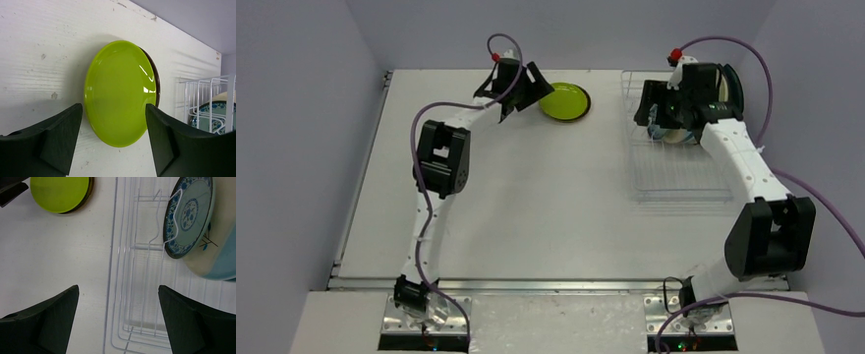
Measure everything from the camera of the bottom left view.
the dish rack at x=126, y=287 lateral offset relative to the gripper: 0.7 inches right.
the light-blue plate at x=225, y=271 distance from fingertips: 5.7 inches.
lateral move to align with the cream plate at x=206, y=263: 5.3 inches right.
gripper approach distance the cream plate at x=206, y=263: 2.6 inches.
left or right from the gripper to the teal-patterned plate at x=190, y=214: Right.
